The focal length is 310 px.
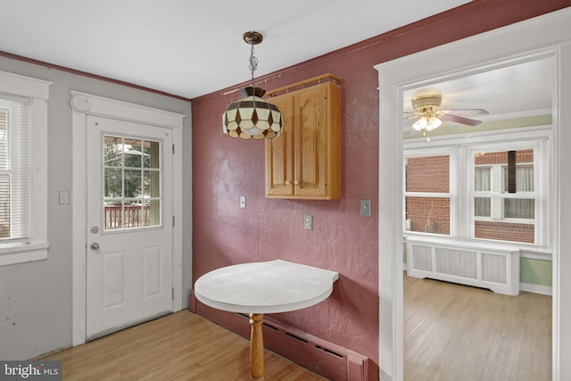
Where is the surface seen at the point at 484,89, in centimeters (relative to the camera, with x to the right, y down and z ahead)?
(211, -107, 324)

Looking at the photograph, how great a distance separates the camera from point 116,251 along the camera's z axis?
2912 millimetres

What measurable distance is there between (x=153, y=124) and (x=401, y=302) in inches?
110

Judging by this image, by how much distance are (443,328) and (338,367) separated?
1.52 metres

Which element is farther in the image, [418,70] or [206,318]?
[206,318]

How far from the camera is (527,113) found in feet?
13.5

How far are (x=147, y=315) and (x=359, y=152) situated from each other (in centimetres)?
268

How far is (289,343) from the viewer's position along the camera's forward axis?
246 cm

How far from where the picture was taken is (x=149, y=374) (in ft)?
7.46

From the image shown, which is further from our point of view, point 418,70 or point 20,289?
point 20,289

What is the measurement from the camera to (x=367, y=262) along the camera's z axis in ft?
6.94

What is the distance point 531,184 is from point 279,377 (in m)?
4.24

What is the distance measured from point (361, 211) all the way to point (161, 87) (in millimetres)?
2339

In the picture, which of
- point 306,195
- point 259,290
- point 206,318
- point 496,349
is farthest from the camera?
point 206,318

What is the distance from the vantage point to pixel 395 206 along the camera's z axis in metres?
1.97

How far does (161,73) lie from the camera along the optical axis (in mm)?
2688

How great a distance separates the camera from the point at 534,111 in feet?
13.3

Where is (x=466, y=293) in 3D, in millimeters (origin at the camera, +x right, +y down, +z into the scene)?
(2468, 1402, 4172)

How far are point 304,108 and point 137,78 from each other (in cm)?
167

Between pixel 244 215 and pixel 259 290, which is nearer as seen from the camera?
pixel 259 290

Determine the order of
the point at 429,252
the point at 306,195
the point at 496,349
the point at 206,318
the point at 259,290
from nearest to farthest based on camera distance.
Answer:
the point at 259,290 → the point at 306,195 → the point at 496,349 → the point at 206,318 → the point at 429,252

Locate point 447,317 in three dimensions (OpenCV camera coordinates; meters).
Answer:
(1.79, 1.40, 3.37)

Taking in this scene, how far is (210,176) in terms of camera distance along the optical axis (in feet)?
10.9
